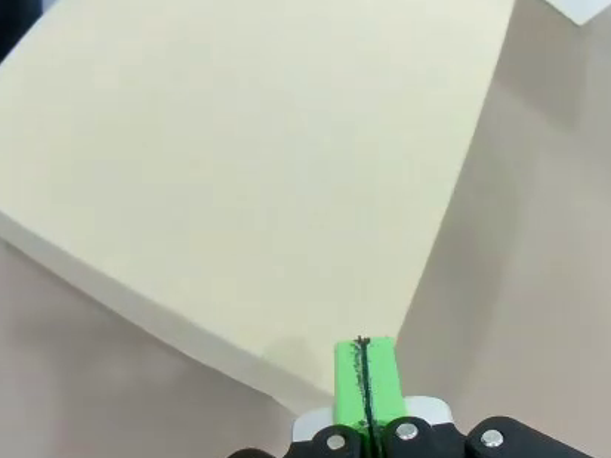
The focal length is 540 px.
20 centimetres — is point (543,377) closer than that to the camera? No.
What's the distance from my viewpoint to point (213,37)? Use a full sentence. From the look of it, point (213,37) is 24.5 centimetres from the camera.
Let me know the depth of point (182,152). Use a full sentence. Point (182,152) appears at a camera distance of 22.5 centimetres.
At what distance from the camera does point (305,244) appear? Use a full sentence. The estimated depth of point (305,244) from the camera is 22.9 centimetres.
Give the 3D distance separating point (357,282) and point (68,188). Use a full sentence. The actual distance between point (357,282) and point (68,188) is close to 12.9 centimetres.
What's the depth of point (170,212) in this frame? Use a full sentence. In camera coordinates, point (170,212) has a depth of 21.6 centimetres.
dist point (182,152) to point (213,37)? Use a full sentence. The straight-line distance between point (182,152) and point (213,37) is 6.3 centimetres.
